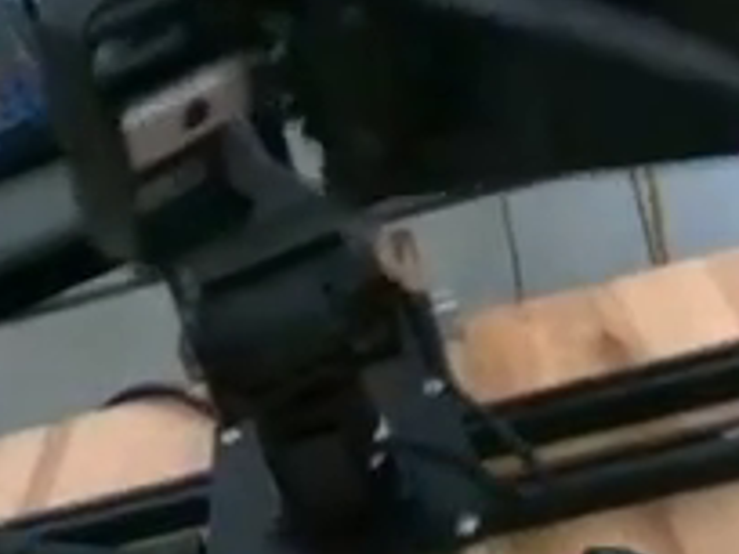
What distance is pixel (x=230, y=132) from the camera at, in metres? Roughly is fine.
0.23

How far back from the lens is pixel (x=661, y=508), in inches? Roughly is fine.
20

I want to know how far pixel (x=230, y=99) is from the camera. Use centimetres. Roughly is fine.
22

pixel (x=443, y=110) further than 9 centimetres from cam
yep

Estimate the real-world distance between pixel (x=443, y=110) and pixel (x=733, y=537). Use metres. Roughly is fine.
0.33

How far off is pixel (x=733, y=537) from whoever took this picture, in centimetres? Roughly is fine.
49

